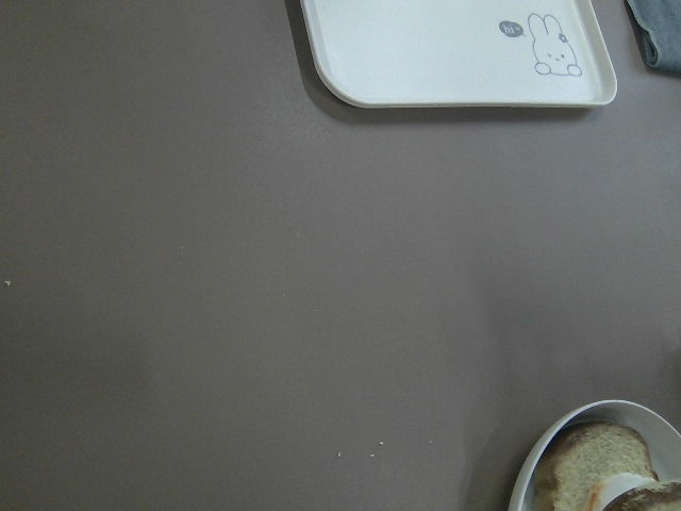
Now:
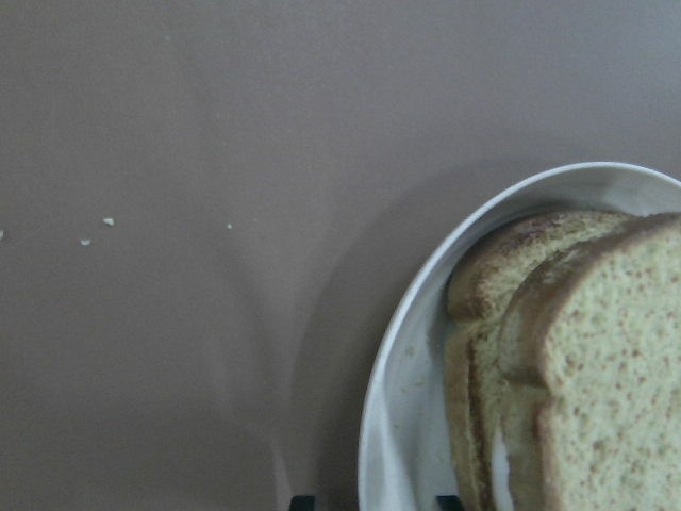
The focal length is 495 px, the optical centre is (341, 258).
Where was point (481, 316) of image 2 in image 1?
[557, 488]
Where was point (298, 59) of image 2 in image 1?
[456, 350]
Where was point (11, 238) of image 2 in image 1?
[344, 457]
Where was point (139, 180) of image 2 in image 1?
[394, 422]
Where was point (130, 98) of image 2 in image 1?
[388, 380]
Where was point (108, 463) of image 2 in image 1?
out of view
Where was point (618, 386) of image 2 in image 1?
out of view
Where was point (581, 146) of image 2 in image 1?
[589, 381]
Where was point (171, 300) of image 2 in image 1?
[409, 484]
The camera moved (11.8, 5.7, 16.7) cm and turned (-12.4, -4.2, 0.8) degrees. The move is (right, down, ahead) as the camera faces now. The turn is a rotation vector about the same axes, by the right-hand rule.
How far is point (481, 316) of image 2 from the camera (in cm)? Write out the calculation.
Match in image 1: (557, 488)
Lens distortion: small
Without the rotation = (557, 488) rotated by (12.4, 4.2, -0.8) degrees = (587, 370)
Disparity in x = 587 − 481 = 106 px
Pixels from centre = 587 − 341 = 246 px
Depth = (focal length × move right − pixels from centre × move ahead) ÷ disparity = (495 × 11.8 − 246 × 16.7) ÷ 106 = (5841 − 4108.2) ÷ 106 = 1732.8 ÷ 106 = 16.3 cm
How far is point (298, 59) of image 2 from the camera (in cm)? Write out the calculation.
Match in image 1: (456, 350)
Lens distortion: small
Without the rotation = (456, 350) rotated by (12.4, 4.2, -0.8) degrees = (493, 241)
Disparity in x = 493 − 298 = 195 px
Pixels from centre = 493 − 341 = 152 px
Depth = (focal length × move right − pixels from centre × move ahead) ÷ disparity = (495 × 11.8 − 152 × 16.7) ÷ 195 = (5841 − 2538.4) ÷ 195 = 3302.6 ÷ 195 = 16.9 cm
